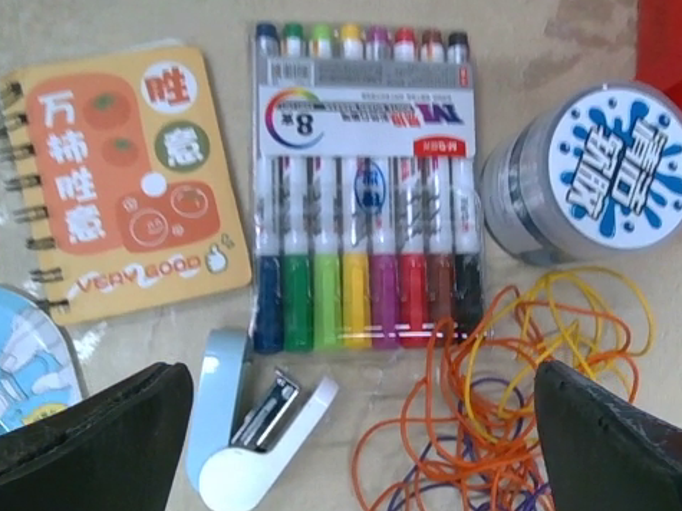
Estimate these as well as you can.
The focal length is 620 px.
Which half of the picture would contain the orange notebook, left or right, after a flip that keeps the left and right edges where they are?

left

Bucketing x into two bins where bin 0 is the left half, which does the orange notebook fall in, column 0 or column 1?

column 0

